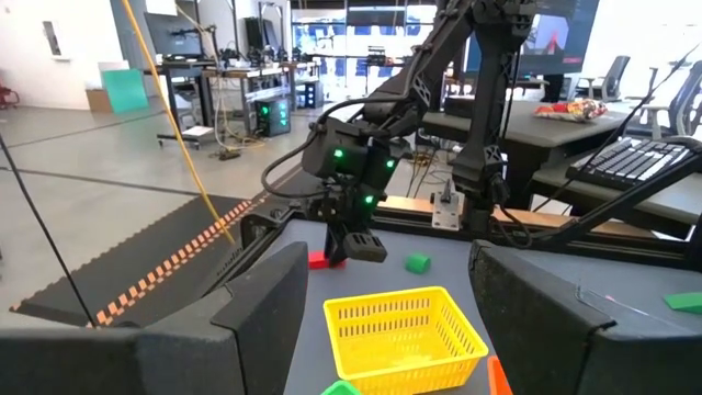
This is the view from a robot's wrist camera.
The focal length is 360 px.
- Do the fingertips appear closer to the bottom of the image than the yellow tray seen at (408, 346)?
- No
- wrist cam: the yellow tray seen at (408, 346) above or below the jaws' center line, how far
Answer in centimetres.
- Down 25.8 cm
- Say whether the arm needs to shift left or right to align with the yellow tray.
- Right
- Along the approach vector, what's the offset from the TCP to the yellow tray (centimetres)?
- About 24.9 cm
